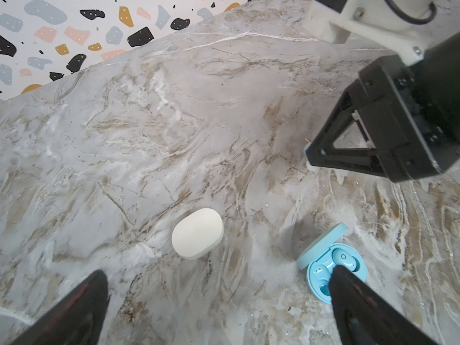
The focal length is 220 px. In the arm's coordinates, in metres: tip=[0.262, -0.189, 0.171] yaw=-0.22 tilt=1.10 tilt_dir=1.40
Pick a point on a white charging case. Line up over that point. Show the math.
White charging case: at (198, 233)
Where the gripper would land: (233, 307)
Error right in the picture ≈ -0.035 m
Error up in the picture ≈ 0.062 m
Picture right, in the arm's axes = (cos(yaw), sin(yaw)) = (cos(-0.22), sin(-0.22)) = (0.976, -0.218)
Picture up, in the arm's axes = (-sin(yaw), cos(yaw)) = (0.218, 0.976)
Move = error right · picture right + error up · picture up = -0.035 · (0.976, -0.218) + 0.062 · (0.218, 0.976) = (-0.021, 0.068) m
Target = tip + move = (0.262, -0.189) + (-0.021, 0.068) = (0.241, -0.121) m
Length of the move = √((-0.021)² + 0.068²) = 0.071 m
Lined up before the move (within 0.02 m)? 0.071 ≥ 0.02, so no
